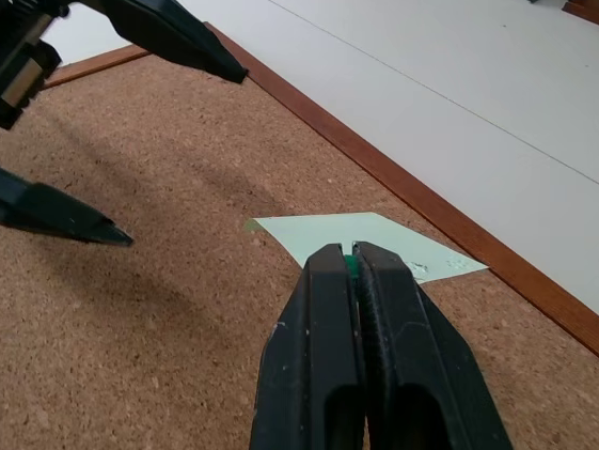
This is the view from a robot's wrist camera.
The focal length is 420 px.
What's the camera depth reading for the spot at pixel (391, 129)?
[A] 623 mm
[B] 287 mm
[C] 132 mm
[B] 287 mm
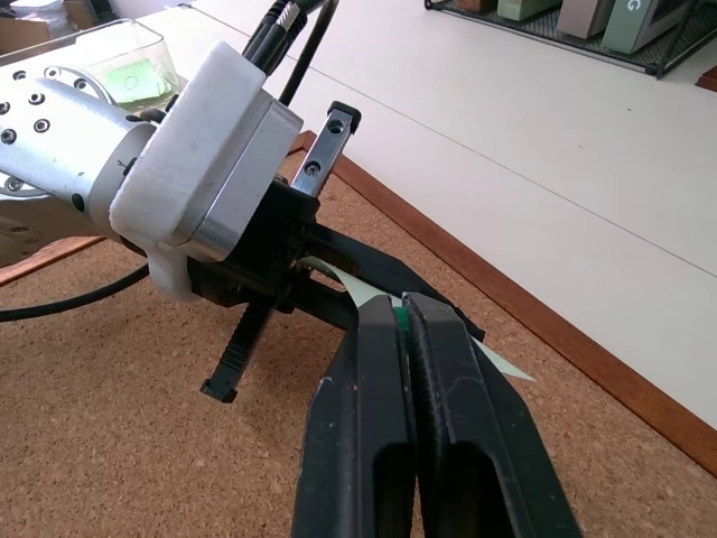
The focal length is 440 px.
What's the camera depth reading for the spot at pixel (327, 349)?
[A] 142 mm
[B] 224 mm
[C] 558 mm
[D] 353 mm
[B] 224 mm
